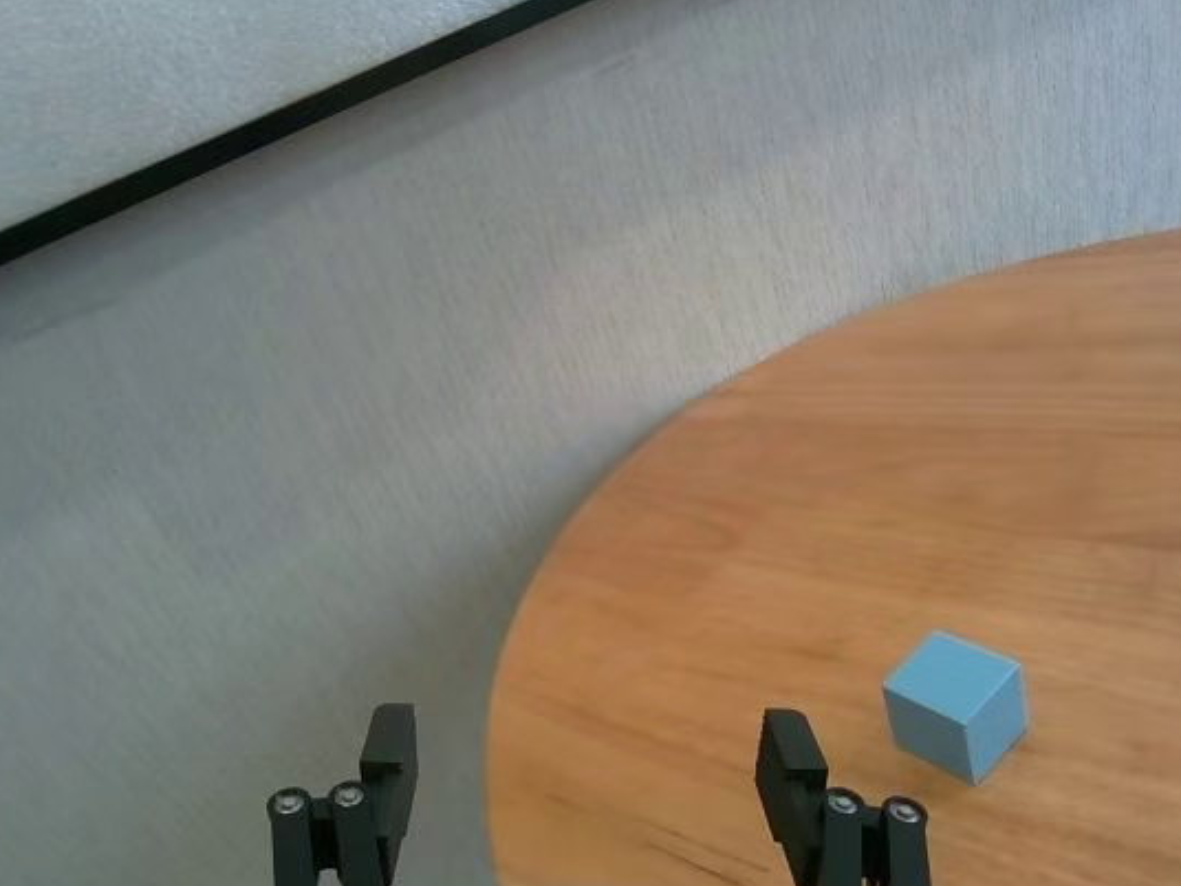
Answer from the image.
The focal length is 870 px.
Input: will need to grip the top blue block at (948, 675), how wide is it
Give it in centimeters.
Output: 2.7cm.
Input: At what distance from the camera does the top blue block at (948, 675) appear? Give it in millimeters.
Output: 275mm.
